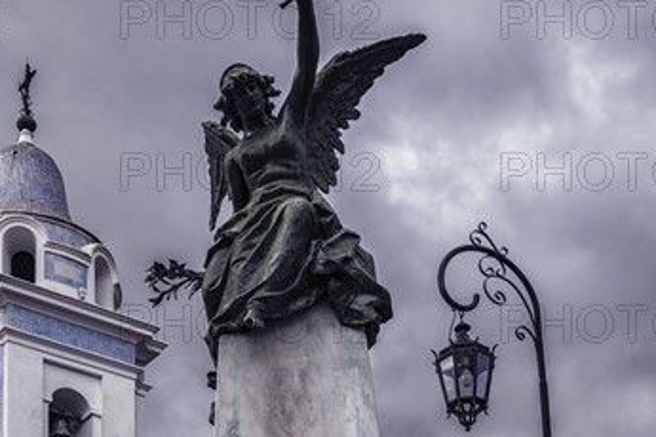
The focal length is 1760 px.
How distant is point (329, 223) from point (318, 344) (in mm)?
576

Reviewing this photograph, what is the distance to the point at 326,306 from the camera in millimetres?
7710

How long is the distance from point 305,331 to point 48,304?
24.4 meters

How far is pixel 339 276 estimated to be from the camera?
303 inches

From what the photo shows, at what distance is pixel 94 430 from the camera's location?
1248 inches

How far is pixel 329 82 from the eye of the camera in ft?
27.4

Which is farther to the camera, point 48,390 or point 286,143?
point 48,390

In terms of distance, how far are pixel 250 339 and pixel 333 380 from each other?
1.34 ft

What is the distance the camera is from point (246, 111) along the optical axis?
8.11 meters

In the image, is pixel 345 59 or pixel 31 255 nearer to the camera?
pixel 345 59

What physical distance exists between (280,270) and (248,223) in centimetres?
34

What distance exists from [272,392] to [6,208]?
2607cm

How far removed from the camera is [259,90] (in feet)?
26.6

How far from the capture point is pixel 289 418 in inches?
296

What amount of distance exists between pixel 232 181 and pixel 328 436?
4.50ft

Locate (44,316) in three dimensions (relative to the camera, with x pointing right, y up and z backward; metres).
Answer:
(-5.11, -1.76, -31.65)

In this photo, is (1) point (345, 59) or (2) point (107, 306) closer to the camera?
(1) point (345, 59)

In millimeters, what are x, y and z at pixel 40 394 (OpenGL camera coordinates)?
(-5054, -3096, -30914)

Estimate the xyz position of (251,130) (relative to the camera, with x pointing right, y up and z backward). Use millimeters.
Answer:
(-353, 410, -8162)

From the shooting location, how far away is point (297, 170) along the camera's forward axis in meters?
8.05

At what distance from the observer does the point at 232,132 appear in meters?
8.43
